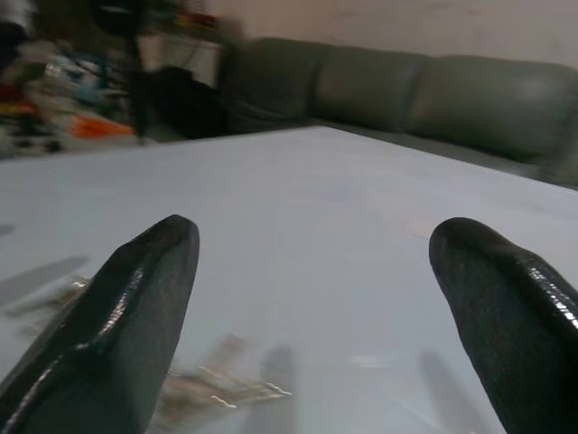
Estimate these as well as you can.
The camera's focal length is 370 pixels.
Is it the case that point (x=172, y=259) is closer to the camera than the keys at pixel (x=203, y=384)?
yes

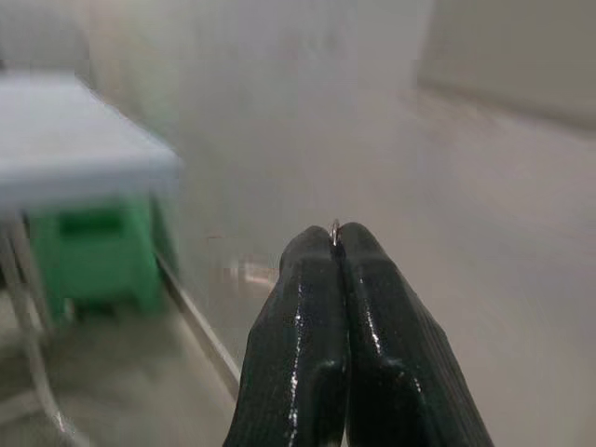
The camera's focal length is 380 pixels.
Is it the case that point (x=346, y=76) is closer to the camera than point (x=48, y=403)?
yes

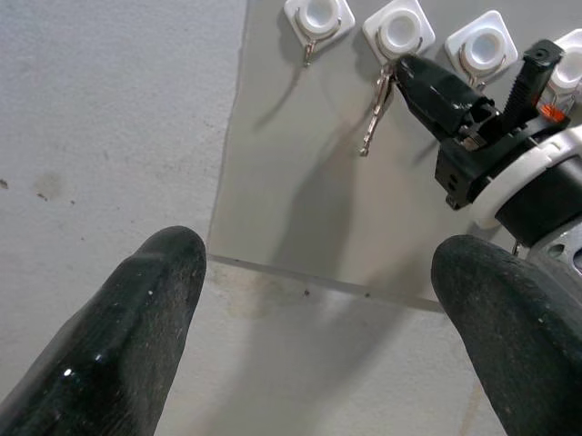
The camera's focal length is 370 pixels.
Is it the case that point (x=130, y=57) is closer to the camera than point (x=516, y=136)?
no

